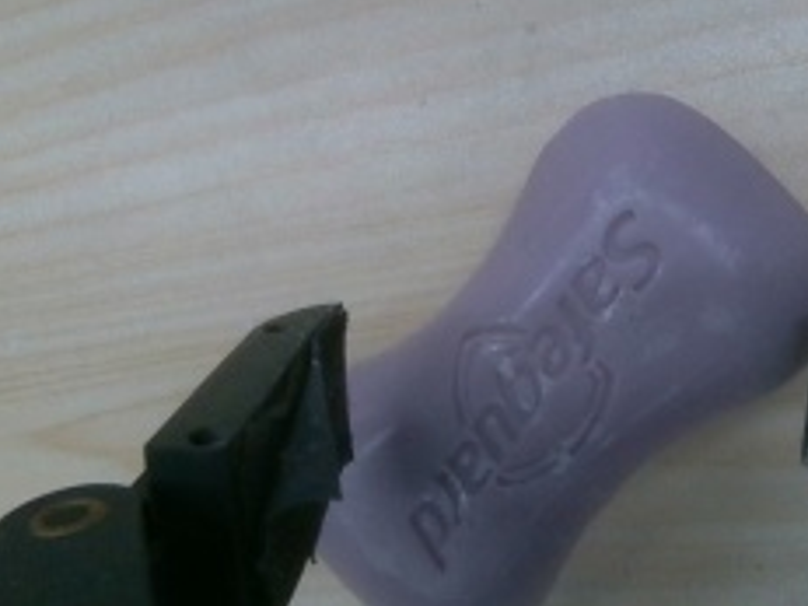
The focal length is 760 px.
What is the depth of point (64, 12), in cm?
15.1
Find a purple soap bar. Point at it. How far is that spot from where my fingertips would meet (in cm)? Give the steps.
Where the fingertips would meet: at (569, 345), depth ≈ 11.2 cm
Purple soap bar: at (631, 313), depth ≈ 11.0 cm
Forward = object depth - fingertip depth = 11.0 - 11.2 = -0.2 cm
Right of the fingertips ≈ 0.9 cm
Down from the fingertips ≈ -0.5 cm
Total distance = √(forward² + right² + down²) = √((-0.2)² + 0.9² + (-0.5)²) = 1.0 cm
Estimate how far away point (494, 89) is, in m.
0.14
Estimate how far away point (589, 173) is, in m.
0.11
